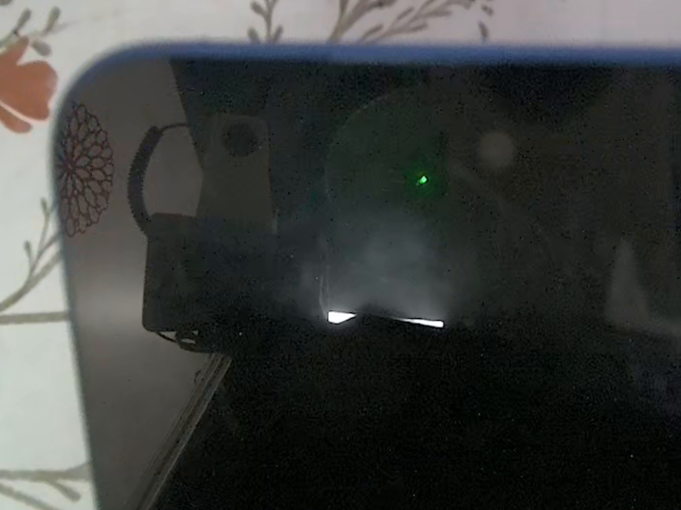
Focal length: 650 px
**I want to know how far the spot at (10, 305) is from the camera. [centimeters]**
13.3 cm

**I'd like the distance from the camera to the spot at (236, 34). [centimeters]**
12.0 cm

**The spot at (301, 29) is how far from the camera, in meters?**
0.116 m

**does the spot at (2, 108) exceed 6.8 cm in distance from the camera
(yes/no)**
yes

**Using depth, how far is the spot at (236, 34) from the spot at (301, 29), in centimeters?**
1.3 cm

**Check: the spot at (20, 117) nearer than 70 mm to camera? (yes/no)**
no

